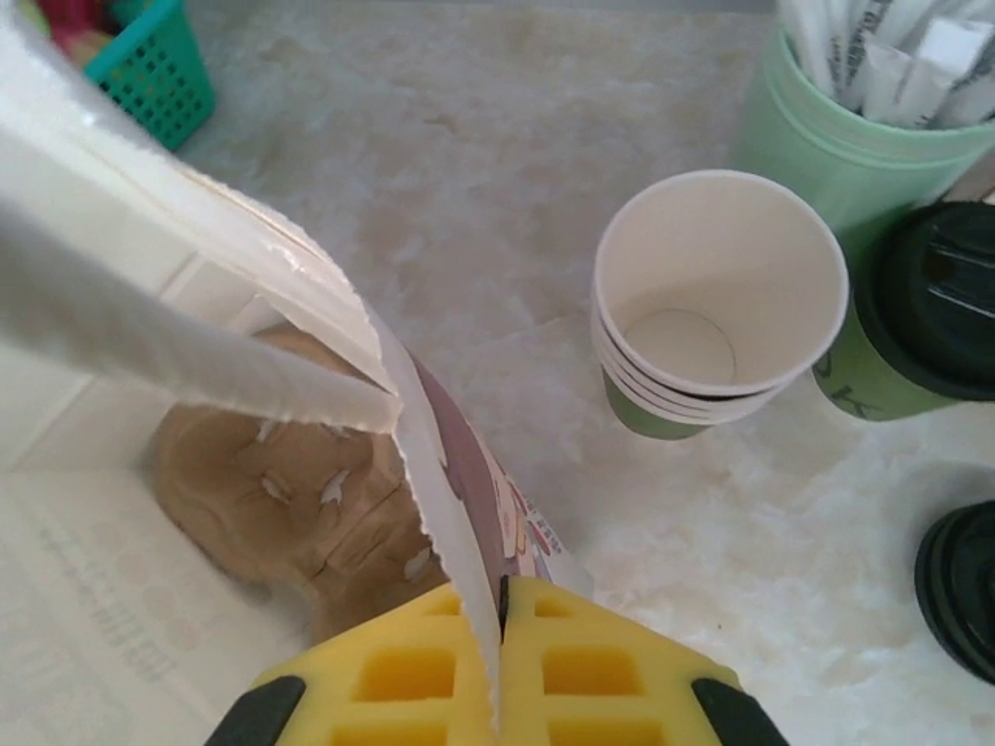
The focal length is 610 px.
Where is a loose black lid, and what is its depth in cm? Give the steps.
Position in the image: (964, 591)
Edges: (954, 510), (954, 659)
Span in the image = 659 - 510 = 149 px
Real span ~ 7.1 cm
Distance = focal length * real span / span in the image = 610 * 7.1 / 149 = 29.1 cm
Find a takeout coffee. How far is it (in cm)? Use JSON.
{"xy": [918, 319], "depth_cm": 24.1}
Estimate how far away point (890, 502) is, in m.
0.34
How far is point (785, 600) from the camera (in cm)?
32.7
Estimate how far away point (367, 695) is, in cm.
6.7
